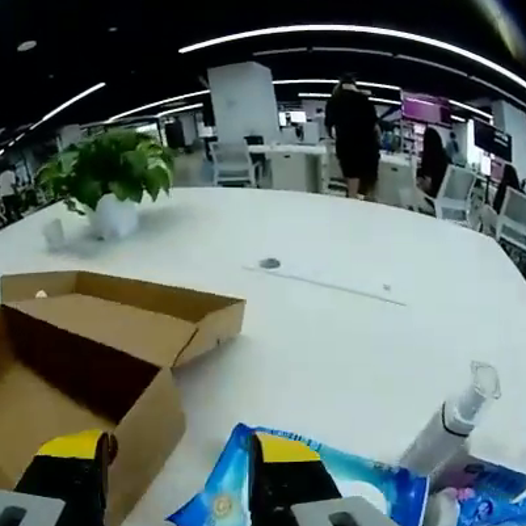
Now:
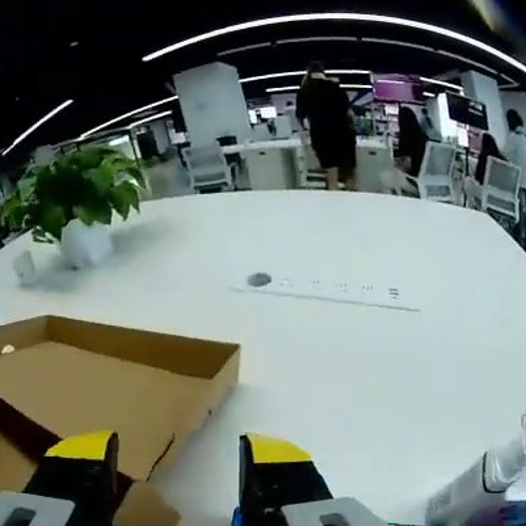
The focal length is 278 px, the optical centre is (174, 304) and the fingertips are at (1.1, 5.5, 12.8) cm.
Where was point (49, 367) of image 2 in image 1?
[81, 311]
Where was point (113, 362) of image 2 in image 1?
[137, 312]
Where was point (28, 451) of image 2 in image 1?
[50, 380]
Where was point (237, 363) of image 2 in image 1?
[241, 315]
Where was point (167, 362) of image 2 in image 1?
[182, 311]
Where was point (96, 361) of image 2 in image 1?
[122, 310]
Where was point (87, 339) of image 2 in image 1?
[114, 292]
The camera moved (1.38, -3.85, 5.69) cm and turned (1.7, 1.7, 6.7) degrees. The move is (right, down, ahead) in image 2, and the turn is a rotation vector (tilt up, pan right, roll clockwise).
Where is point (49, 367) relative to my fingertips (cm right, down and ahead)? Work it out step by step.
Match in image 1: (81, 311)
Lens distortion: too large to triangulate
Depth by eye ≈ 29.8 cm
Right of the camera ≈ -14.7 cm
Down from the camera ≈ 7.4 cm
Offset = (right, down, depth) - fingertips = (-14.7, 7.4, 29.8) - (1.1, 5.5, 12.8) = (-15.8, 1.9, 17.0) cm
Would closing now pinch that exact spot? no
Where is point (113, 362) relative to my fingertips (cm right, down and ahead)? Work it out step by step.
Match in image 1: (137, 312)
Lens distortion: small
With the camera's turn undone = (137, 312) rotated by (-1.7, -1.7, -6.7) degrees = (130, 325)
Parallax in y = 325 - 362 = -37 px
Pixels from centre = 325 - 304 = 21 px
Depth = (focal length · move down - pixels from centre · move ahead) / parallax = (278 · (-3.85) - 21 · 5.69) / (-37) = (-1070.3 - 119.49) / (-37) = -1189.79 / (-37) = 32.2 cm
Right of the camera ≈ -7.3 cm
Down from the camera ≈ 6.9 cm
Offset = (right, down, depth) - fingertips = (-7.3, 6.9, 32.2) - (1.1, 5.5, 12.8) = (-8.4, 1.4, 19.4) cm
Would closing now pinch that exact spot? no
